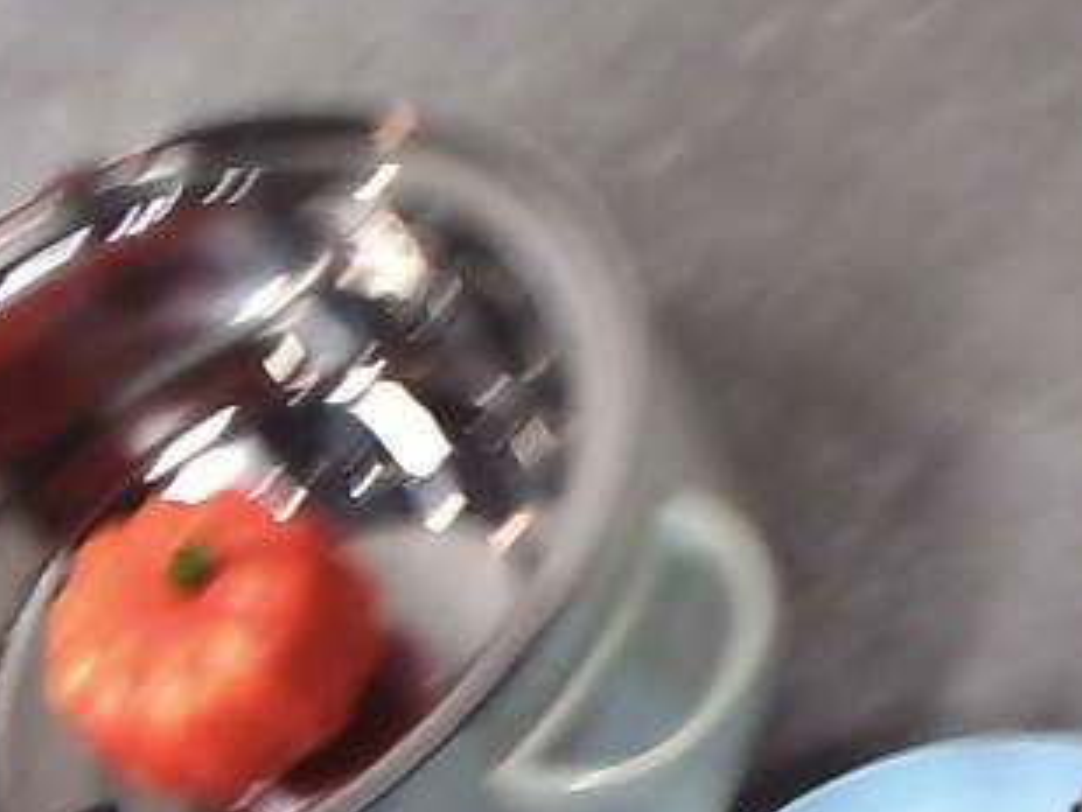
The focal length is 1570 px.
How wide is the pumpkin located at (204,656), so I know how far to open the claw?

7.7 centimetres.

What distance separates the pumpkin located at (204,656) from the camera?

36.2 centimetres.

